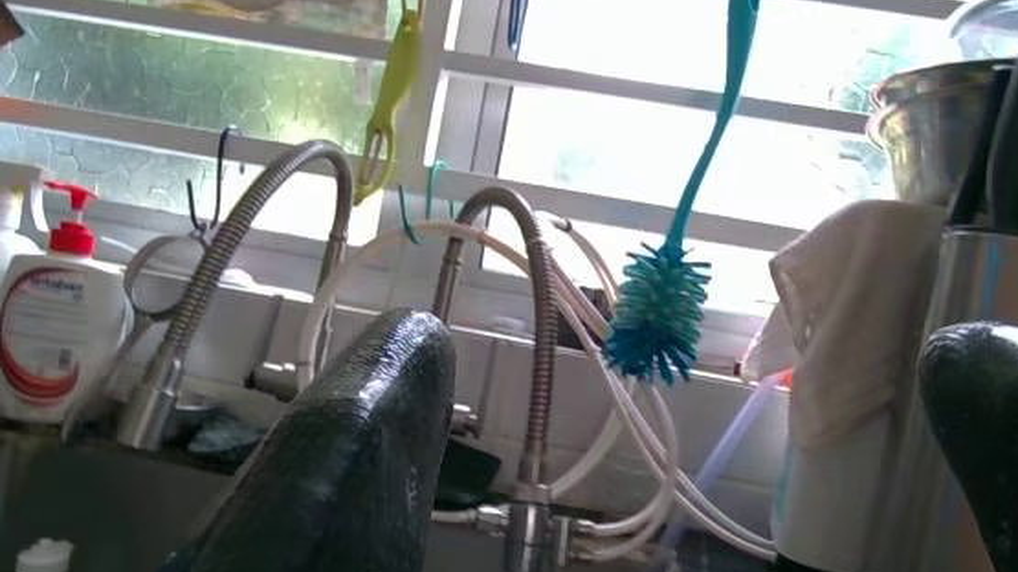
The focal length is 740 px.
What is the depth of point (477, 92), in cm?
66.5
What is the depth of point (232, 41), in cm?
66.3
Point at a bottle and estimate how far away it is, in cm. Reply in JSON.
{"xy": [63, 305], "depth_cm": 56.7}
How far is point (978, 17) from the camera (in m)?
0.541
